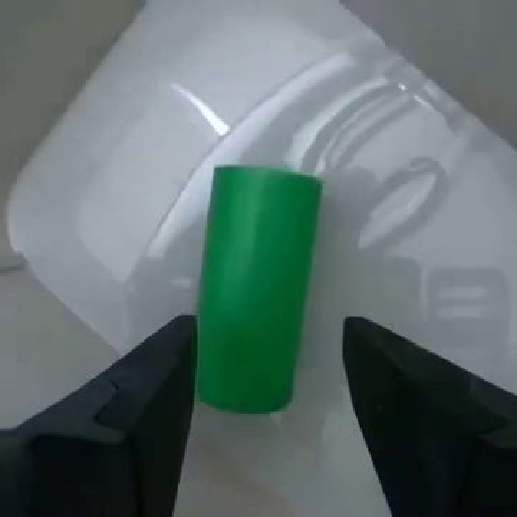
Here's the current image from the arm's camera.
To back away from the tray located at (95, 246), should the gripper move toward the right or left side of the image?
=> right
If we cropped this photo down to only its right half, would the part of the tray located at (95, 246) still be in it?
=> no
